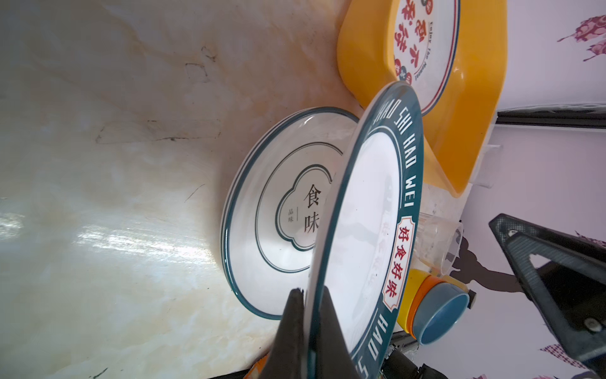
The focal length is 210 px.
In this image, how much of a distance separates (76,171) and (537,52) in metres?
0.906

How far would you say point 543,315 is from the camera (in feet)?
0.511

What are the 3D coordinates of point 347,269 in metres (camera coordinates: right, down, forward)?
(0.031, 0.062, 0.158)

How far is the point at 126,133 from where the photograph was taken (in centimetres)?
12.7

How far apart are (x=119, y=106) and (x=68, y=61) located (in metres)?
0.025

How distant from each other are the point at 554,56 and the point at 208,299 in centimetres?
90.3

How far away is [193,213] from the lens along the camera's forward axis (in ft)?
0.530

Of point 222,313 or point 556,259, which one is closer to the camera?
point 556,259

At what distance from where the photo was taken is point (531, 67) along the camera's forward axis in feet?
1.928

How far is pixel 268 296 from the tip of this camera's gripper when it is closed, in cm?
12.5

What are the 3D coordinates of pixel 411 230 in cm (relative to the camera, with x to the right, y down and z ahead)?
(11.2, 5.0, 22.5)

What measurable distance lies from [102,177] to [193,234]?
0.217 ft

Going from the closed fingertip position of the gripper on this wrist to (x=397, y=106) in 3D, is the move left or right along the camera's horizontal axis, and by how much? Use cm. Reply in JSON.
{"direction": "right", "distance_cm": 5.9}

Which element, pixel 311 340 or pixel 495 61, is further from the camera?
pixel 495 61

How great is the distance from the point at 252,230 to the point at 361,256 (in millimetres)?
94

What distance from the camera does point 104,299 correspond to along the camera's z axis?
0.453 feet

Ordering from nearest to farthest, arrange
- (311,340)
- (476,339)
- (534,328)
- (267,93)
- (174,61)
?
(311,340) < (174,61) < (267,93) < (534,328) < (476,339)

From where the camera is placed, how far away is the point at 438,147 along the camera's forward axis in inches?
16.46

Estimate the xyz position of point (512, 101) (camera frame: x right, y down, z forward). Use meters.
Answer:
(0.693, -0.248, 0.707)

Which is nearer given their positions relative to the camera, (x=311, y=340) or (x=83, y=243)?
(x=311, y=340)

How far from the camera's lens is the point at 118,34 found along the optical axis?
11.5cm

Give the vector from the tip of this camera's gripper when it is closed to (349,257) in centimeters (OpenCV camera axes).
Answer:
(3.3, 0.3, 6.4)

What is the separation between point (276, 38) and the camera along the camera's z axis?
172mm

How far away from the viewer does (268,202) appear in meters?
0.191

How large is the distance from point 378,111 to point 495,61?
1.403 ft

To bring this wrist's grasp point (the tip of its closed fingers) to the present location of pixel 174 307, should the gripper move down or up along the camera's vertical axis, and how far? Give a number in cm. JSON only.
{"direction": "down", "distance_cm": 4.3}

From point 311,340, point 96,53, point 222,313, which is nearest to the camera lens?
point 311,340
